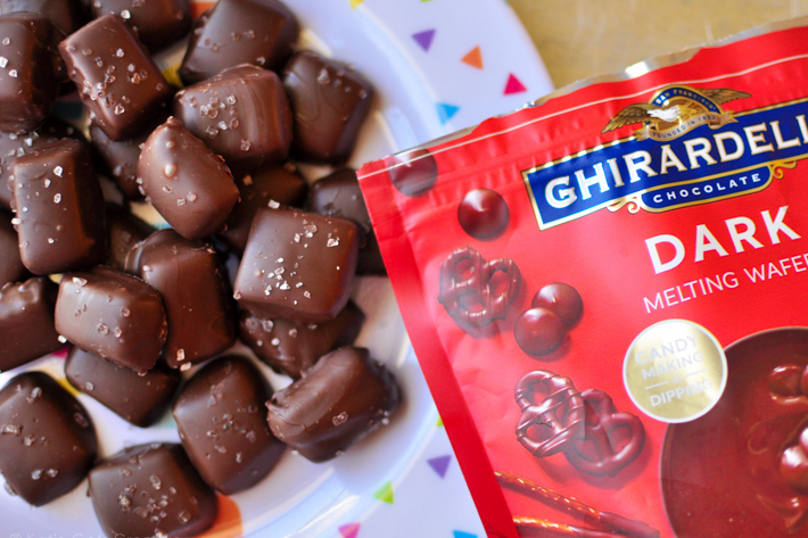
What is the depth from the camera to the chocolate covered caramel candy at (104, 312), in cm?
41.2
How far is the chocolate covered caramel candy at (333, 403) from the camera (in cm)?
41.5
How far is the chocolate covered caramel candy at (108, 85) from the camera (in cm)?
41.7
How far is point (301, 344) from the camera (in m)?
0.425
